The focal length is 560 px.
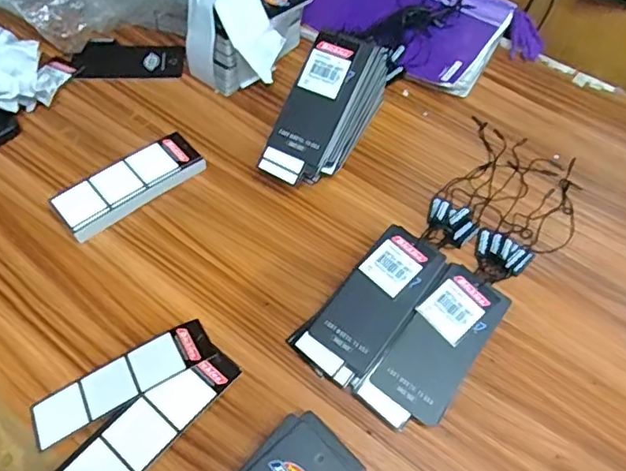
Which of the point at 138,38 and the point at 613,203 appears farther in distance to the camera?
the point at 138,38

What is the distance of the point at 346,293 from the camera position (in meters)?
0.41

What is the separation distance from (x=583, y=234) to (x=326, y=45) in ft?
0.87

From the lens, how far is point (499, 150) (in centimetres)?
51.6

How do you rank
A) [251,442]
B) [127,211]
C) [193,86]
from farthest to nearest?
1. [193,86]
2. [127,211]
3. [251,442]

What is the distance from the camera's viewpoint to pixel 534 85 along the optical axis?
573mm

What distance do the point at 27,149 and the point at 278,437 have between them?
1.113 feet

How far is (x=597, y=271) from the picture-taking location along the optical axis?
0.45 m

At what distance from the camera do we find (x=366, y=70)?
1.487 feet

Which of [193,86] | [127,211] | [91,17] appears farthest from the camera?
[193,86]

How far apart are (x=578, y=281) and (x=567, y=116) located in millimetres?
192

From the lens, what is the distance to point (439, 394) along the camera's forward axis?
37.2 centimetres

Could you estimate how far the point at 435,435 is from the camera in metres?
0.36

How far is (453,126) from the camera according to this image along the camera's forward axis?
53.3 cm

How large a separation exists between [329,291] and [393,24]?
0.31 m

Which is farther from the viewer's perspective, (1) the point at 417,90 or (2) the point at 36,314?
(1) the point at 417,90

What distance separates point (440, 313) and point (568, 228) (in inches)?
6.19

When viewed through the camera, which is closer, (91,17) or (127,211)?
(127,211)

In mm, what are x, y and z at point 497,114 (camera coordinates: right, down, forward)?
(181, -119, 546)

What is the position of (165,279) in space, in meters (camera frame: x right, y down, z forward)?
(-0.113, 0.034, 0.425)

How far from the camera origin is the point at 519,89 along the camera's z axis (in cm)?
56.8

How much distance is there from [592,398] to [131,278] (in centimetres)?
34.4

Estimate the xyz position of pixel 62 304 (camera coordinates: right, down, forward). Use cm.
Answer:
(-18.6, 5.2, 41.3)
